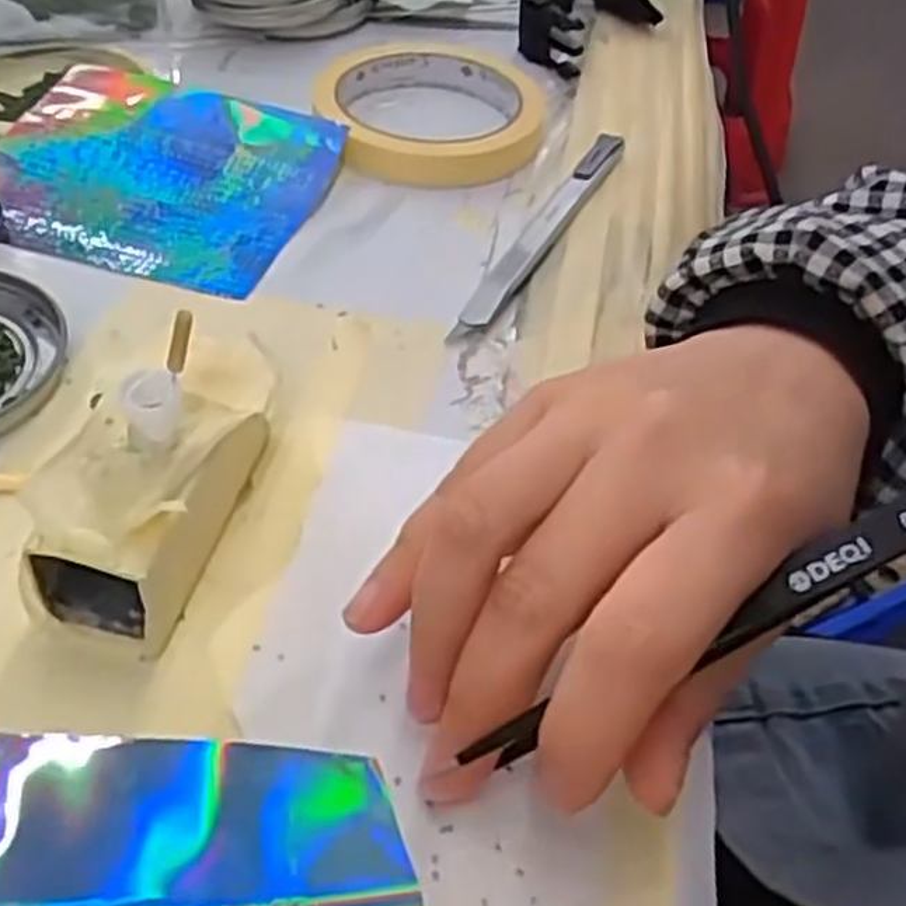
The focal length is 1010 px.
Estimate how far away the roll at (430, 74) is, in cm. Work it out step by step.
Edge pixels: (314, 109), (546, 124)
True size ≈ 10.0 cm
Size in the image = √((546 − 314)² + (124 − 109)²) = 232 px
Depth = focal length × true size / size in the image = 1010 × 10.0 / 232 = 43.5 cm
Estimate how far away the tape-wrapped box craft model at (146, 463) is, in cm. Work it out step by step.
Edge pixels: (190, 310), (36, 617)
True size ≈ 8.7 cm
Size in the image = √((190 − 36)² + (617 − 310)²) = 343 px
Depth = focal length × true size / size in the image = 1010 × 8.7 / 343 = 25.6 cm
